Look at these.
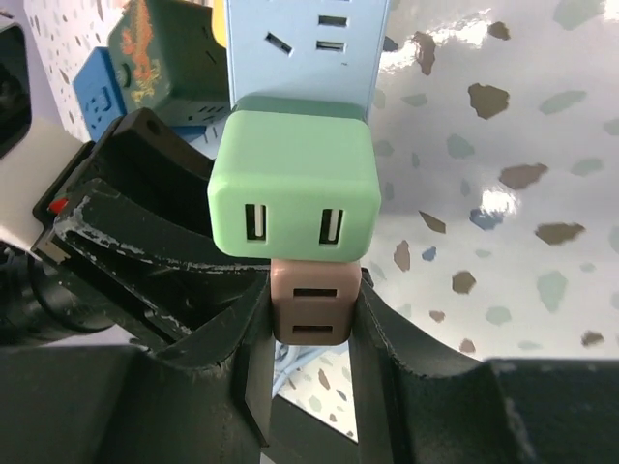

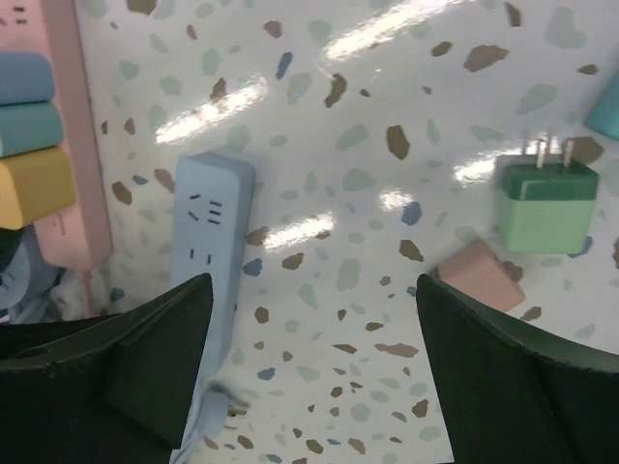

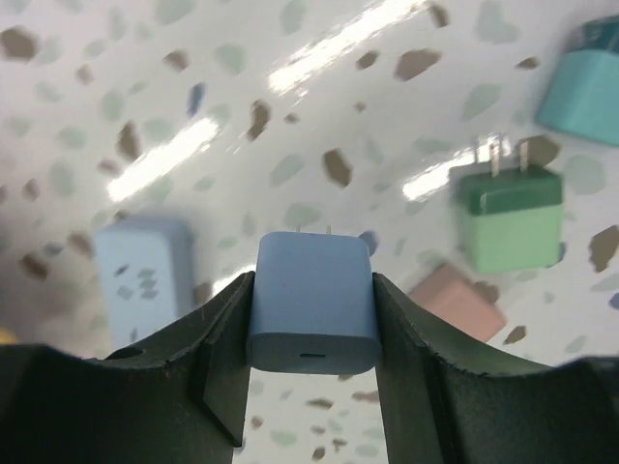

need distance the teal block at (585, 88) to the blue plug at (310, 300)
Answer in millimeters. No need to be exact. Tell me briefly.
Around 140 mm.

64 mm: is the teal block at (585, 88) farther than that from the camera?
yes

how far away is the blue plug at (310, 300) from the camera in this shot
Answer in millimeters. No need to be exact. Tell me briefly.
Maybe 121 mm.

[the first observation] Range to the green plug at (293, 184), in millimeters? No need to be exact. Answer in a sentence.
The depth is 85 mm.

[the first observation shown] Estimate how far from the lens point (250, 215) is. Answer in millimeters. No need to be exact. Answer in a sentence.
I'd estimate 92 mm.

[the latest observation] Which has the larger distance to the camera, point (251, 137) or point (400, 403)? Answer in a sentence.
It's point (251, 137).

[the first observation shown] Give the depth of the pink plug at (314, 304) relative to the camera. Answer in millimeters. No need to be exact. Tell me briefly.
About 110 mm.

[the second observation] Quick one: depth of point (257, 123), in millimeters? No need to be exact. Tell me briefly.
Close to 239 mm.

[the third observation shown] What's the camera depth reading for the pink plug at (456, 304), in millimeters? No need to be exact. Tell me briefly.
192 mm or so.

